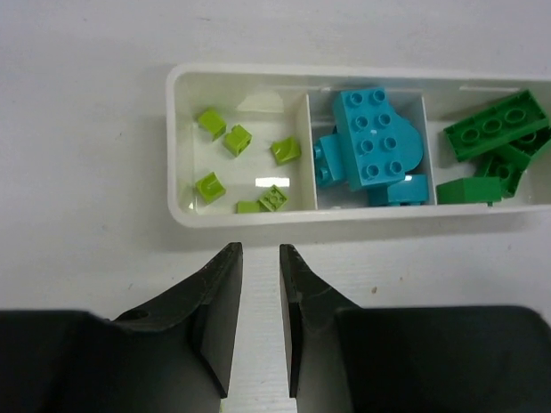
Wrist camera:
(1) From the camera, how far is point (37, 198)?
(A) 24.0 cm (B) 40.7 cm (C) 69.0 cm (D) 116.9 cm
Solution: (A) 24.0 cm
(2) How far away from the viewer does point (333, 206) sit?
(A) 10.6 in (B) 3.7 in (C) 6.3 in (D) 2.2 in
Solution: (A) 10.6 in
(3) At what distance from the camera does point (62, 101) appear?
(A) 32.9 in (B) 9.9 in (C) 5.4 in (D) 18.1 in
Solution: (B) 9.9 in
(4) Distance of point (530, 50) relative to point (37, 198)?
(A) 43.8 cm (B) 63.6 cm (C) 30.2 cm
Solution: (A) 43.8 cm
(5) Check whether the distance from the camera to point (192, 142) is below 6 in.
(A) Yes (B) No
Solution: (B) No
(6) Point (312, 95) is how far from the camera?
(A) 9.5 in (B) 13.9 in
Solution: (A) 9.5 in
